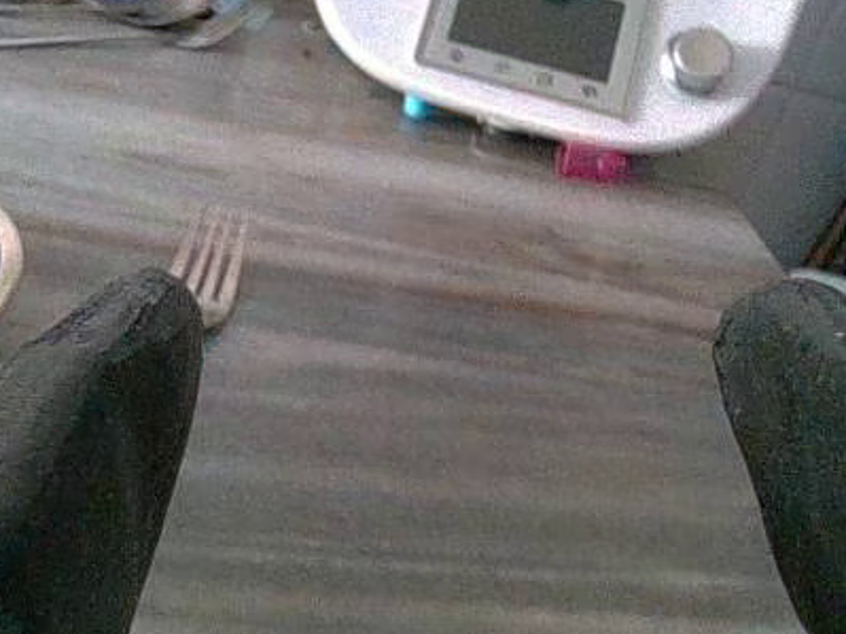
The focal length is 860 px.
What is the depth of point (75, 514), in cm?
6.7
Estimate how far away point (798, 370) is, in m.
0.082
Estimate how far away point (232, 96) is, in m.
0.442
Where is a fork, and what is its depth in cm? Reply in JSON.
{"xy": [206, 263], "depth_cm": 29.0}
